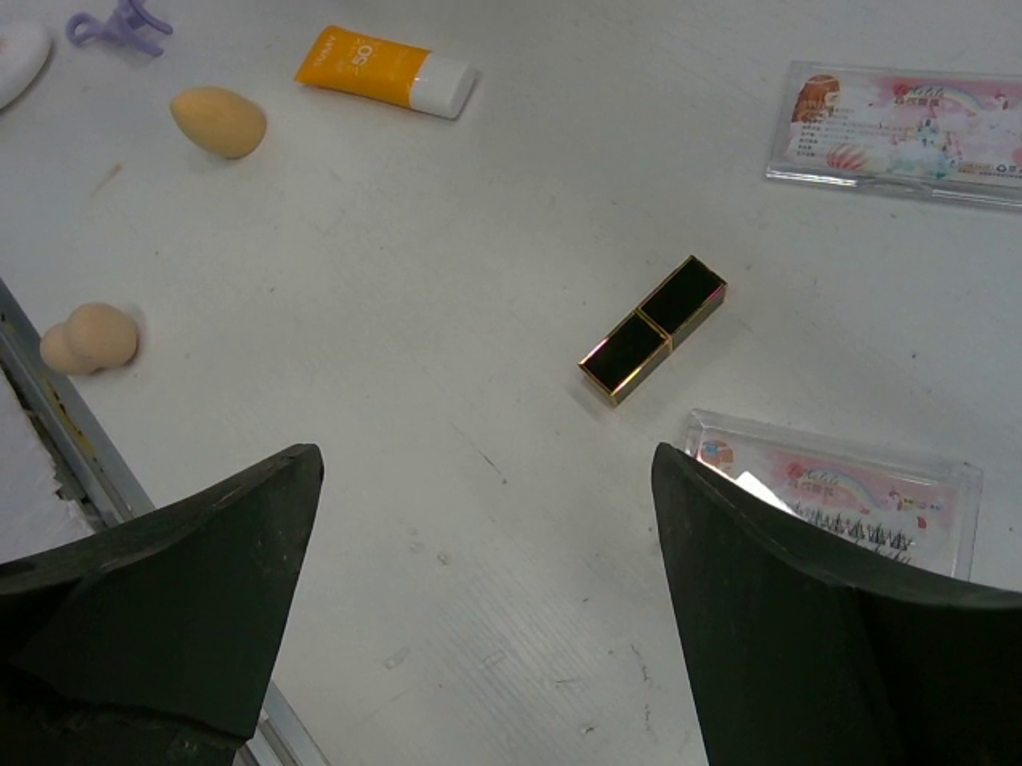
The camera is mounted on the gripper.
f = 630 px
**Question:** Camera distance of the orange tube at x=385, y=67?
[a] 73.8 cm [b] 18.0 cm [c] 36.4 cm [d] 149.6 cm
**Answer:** c

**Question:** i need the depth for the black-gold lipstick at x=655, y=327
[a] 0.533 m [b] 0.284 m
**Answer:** b

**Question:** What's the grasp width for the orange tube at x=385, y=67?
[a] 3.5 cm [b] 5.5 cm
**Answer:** a

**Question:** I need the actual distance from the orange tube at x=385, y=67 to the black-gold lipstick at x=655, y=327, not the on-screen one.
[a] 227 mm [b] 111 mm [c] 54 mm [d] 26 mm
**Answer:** a

